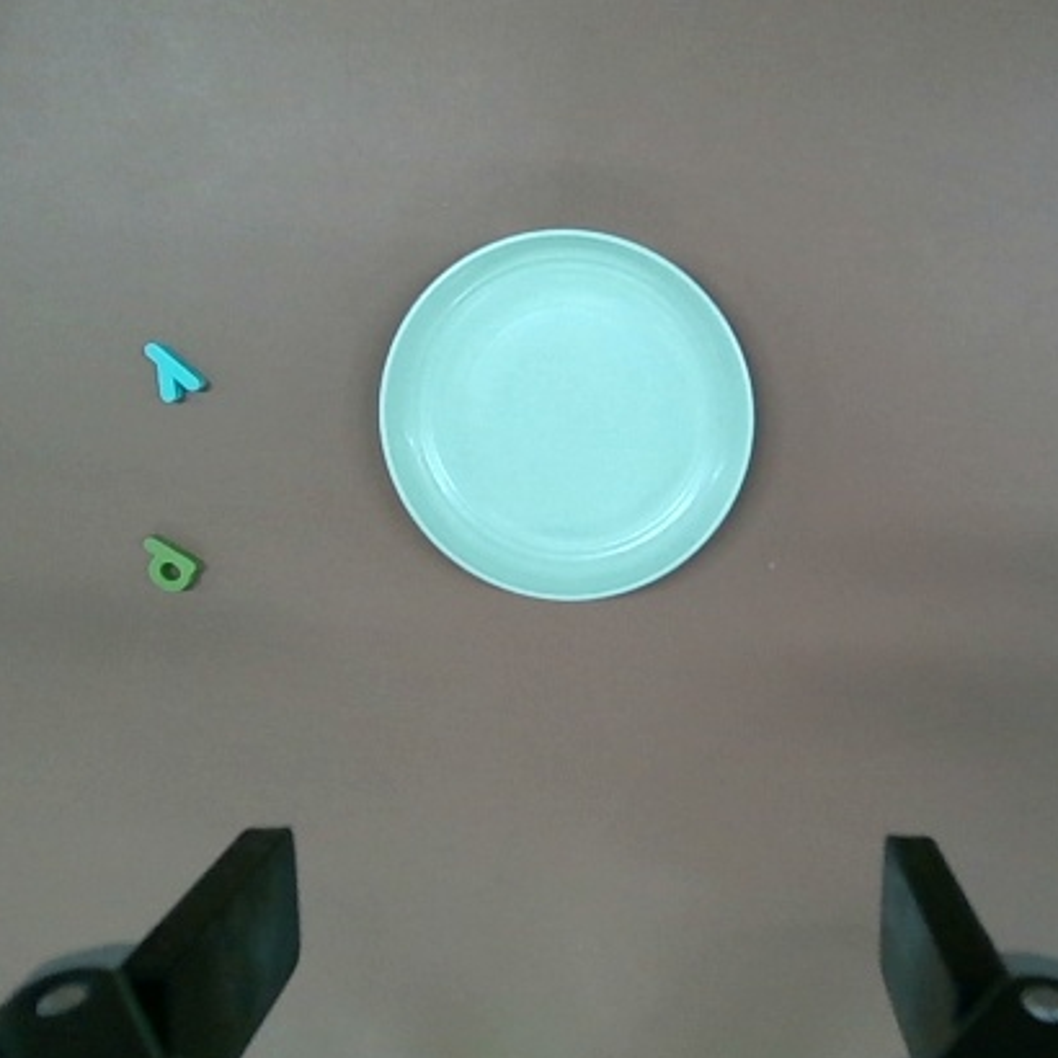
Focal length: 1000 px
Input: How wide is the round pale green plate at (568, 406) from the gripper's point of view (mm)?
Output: approximately 199mm
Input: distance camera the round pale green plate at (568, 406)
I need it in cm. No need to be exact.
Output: approximately 55cm
